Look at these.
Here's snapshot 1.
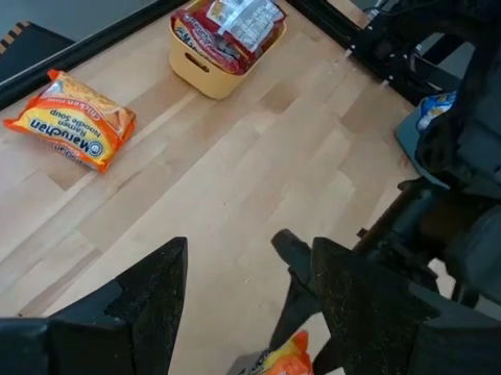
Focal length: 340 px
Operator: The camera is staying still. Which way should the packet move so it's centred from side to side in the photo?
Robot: Right
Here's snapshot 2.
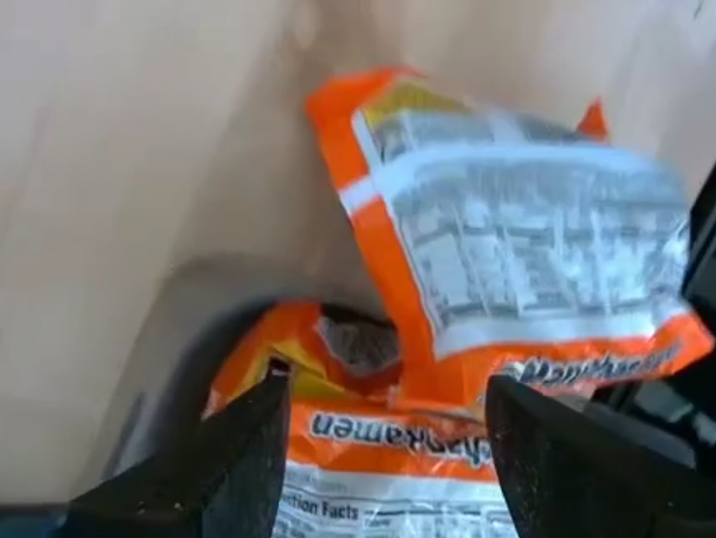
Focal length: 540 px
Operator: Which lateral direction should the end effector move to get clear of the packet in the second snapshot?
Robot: Left
